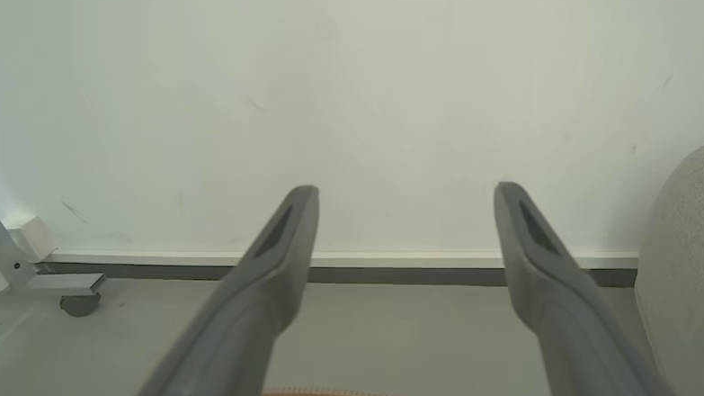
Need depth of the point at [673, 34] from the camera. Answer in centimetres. 45.1
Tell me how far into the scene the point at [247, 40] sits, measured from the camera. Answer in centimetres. 62.5
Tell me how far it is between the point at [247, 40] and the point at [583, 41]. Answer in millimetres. 438
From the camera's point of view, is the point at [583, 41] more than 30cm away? Yes
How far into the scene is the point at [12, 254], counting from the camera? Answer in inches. 34.3
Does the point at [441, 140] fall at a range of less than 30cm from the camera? No
